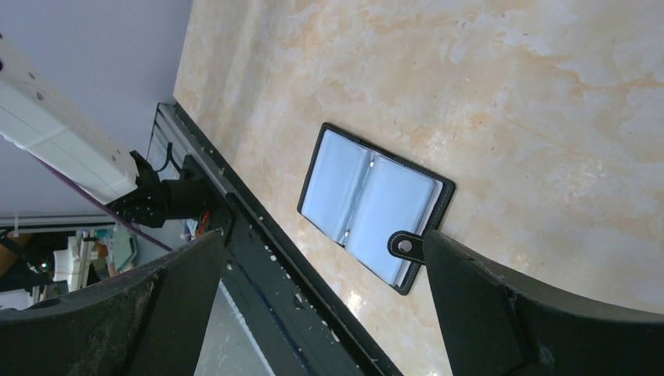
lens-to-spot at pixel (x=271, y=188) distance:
42.6 centimetres.
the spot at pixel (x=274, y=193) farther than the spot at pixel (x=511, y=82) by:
19.5 centimetres.
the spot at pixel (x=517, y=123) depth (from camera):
22.4 centimetres.
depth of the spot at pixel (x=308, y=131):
37.6 centimetres.
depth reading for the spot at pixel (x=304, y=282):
38.8 centimetres.
